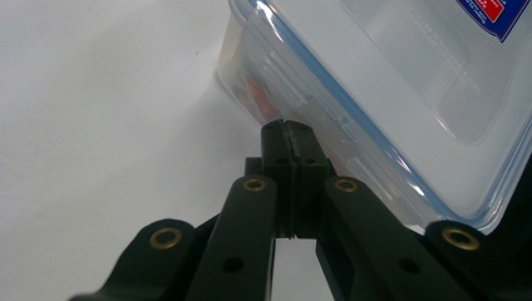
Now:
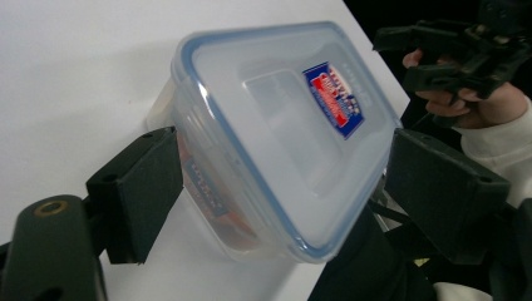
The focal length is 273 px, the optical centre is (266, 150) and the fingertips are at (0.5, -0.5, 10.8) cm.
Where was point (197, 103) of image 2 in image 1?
[272, 44]
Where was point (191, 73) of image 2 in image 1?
[255, 1]
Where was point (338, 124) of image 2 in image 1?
[488, 19]
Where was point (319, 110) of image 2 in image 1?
[455, 2]
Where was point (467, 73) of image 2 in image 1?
out of view
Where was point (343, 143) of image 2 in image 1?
[498, 49]
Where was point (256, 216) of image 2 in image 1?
[378, 184]
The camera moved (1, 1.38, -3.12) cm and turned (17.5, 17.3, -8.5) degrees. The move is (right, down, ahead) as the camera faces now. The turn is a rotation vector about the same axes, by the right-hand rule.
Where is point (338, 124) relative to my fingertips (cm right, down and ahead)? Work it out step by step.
Match in image 1: (488, 19)
Lens distortion: small
With the camera's turn undone = (488, 19) rotated by (-17.5, -17.3, 8.5) degrees = (373, 144)
Parallax in x = 373 - 338 = 35 px
Pixels from centre = 373 - 266 = 107 px
Depth = (focal length · move right - pixels from centre · move ahead) / parallax = (273 · 1 - 107 · (-3.12)) / 35 = (273 - (-333.84)) / 35 = 606.84 / 35 = 17.3 cm
Right of the camera = (x - centre x) · depth / focal length = (338 - 266) · 17.3 / 273 = 4.6 cm
Down from the camera = (y - centre y) · depth / focal length = (124 - 150) · 17.3 / 273 = -1.6 cm
From the fingertips = (right, down, depth) - fingertips = (4.6, -1.6, 17.3) - (0.5, -0.5, 10.8) = (4.1, -1.1, 6.5) cm
Is that point where the fingertips would close? no
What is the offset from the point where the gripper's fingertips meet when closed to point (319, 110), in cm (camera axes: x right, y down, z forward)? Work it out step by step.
Match in image 1: (455, 2)
Lens distortion: small
With the camera's turn undone = (455, 2) rotated by (-17.5, -17.3, 8.5) degrees = (351, 127)
Parallax in x = 351 - 319 = 32 px
Pixels from centre = 351 - 266 = 85 px
Depth = (focal length · move right - pixels from centre · move ahead) / parallax = (273 · 1 - 85 · (-3.12)) / 32 = (273 - (-265.2)) / 32 = 538.2 / 32 = 16.8 cm
Right of the camera = (x - centre x) · depth / focal length = (319 - 266) · 16.8 / 273 = 3.3 cm
Down from the camera = (y - centre y) · depth / focal length = (110 - 150) · 16.8 / 273 = -2.5 cm
From the fingertips = (right, down, depth) - fingertips = (3.3, -2.5, 16.8) - (0.5, -0.5, 10.8) = (2.8, -2.0, 6.0) cm
Is that point where the fingertips would close? no
